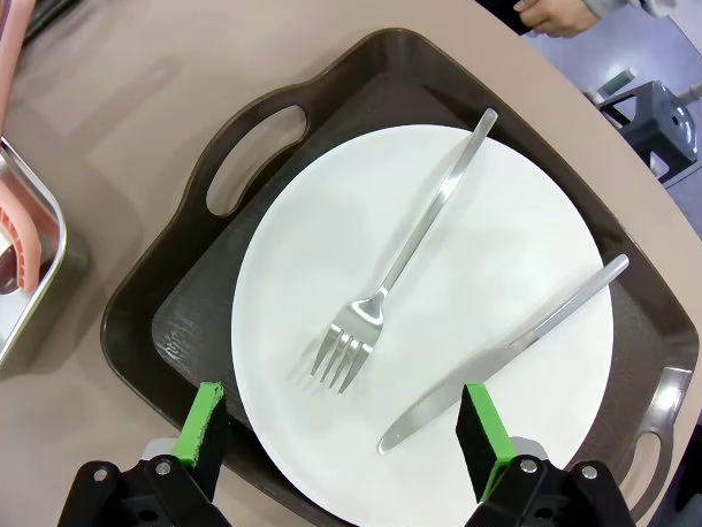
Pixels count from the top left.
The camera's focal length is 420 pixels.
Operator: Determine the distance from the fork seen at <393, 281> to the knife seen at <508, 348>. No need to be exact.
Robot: 9 cm.
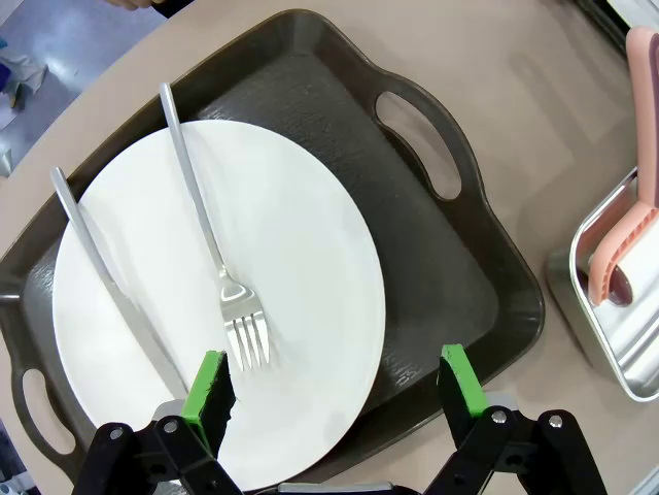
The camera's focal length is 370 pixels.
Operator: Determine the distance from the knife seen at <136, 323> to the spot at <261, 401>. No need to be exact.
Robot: 11 cm.
